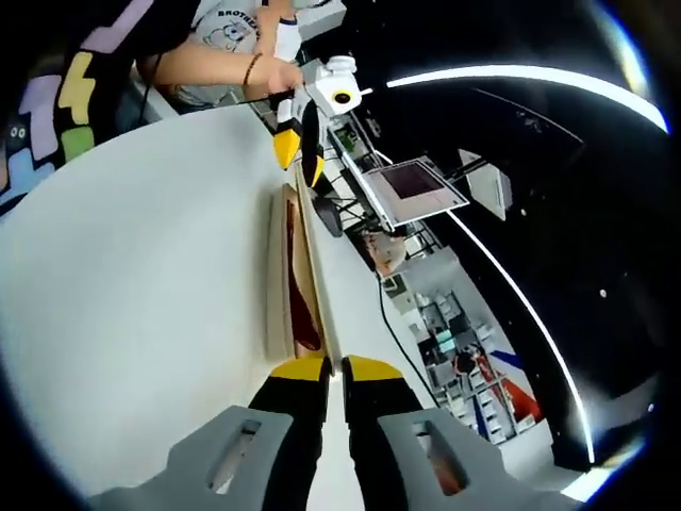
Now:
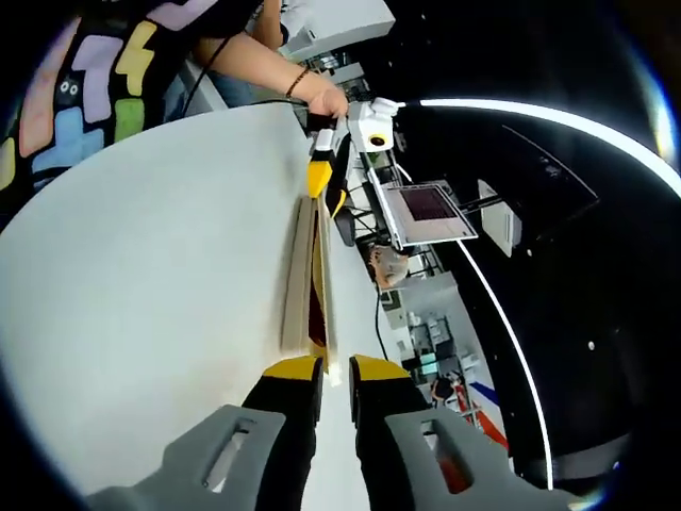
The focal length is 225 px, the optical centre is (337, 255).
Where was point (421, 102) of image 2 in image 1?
[388, 84]
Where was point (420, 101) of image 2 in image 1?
[387, 84]
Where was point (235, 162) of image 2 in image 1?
[189, 167]
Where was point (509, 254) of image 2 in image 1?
[503, 218]
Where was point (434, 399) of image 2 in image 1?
[458, 375]
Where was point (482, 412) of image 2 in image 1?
[508, 379]
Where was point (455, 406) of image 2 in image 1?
[480, 377]
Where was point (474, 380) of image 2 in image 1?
[493, 349]
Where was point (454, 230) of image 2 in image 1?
[444, 201]
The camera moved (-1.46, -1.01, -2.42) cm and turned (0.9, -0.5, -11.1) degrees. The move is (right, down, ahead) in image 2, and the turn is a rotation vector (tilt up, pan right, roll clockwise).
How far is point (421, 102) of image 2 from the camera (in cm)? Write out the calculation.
Match in image 1: (388, 84)
Lens distortion: too large to triangulate
Estimated depth ≈ 340.2 cm
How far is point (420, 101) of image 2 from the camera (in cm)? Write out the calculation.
Match in image 1: (387, 84)
Lens distortion: too large to triangulate
Estimated depth ≈ 341.1 cm
